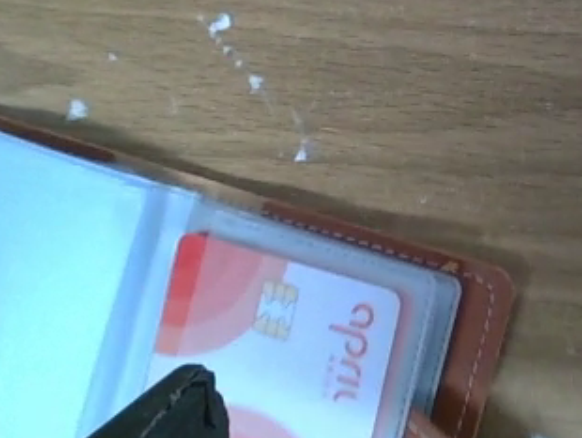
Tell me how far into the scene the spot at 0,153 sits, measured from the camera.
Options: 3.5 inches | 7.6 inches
7.6 inches
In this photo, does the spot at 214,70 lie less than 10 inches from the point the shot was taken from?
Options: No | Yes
Yes
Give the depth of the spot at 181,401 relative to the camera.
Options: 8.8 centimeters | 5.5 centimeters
8.8 centimeters
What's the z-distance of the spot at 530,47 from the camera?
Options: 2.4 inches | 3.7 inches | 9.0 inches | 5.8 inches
5.8 inches
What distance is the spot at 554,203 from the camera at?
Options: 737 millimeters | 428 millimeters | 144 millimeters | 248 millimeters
144 millimeters
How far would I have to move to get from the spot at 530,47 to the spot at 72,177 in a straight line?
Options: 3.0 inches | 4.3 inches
4.3 inches
